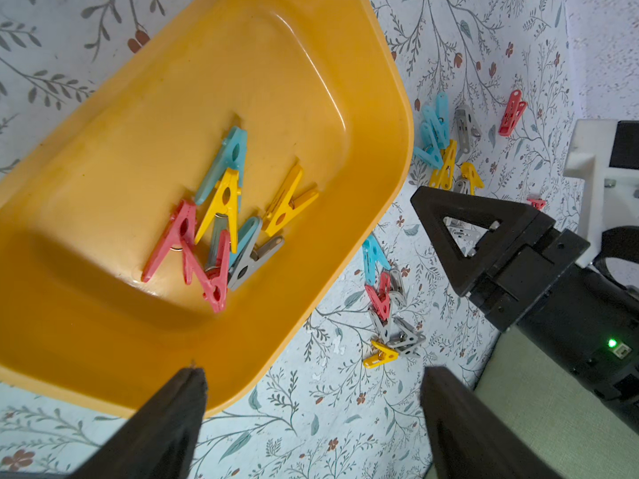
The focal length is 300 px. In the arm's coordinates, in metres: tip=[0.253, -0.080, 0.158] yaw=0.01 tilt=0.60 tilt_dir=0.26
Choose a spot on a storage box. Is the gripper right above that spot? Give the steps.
Storage box: pixel (53, 319)
Where the gripper would land: (205, 232)
Offset right in the picture ~ -0.084 m
Offset up in the picture ~ -0.019 m
Picture right, in the arm's axes = (cos(yaw), sin(yaw)) = (cos(0.01), sin(0.01)) = (1.000, 0.010)
Picture up, in the arm's axes = (-sin(yaw), cos(yaw)) = (-0.010, 1.000)
Move = offset right * picture right + offset up * picture up = -0.084 * (1.000, 0.010) + (-0.019) * (-0.010, 1.000) = (-0.084, -0.020) m
New position = tip + move = (0.253, -0.080) + (-0.084, -0.020) = (0.169, -0.100) m
Distance to move = sqrt((-0.084)**2 + (-0.020)**2) = 0.086 m
Lined up (within 0.02 m)? 0.086 >= 0.02, so no
